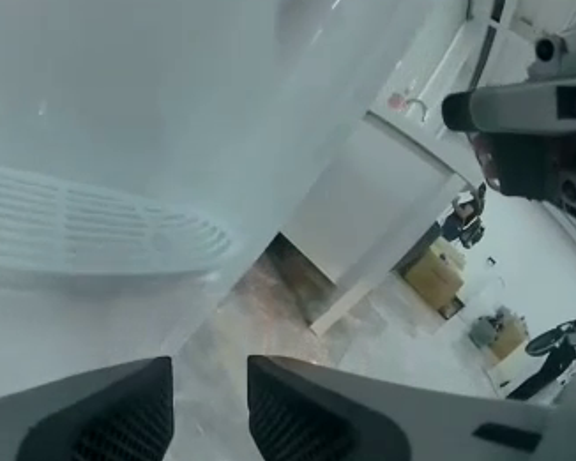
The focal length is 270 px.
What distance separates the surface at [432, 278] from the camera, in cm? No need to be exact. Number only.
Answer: 287
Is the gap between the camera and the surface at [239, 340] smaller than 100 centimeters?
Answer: Yes.
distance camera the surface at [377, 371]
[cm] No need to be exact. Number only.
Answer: 111
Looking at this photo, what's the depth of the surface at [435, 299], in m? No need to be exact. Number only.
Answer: 2.87
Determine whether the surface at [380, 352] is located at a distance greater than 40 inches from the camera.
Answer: Yes.
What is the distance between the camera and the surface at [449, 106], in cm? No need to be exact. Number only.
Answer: 18
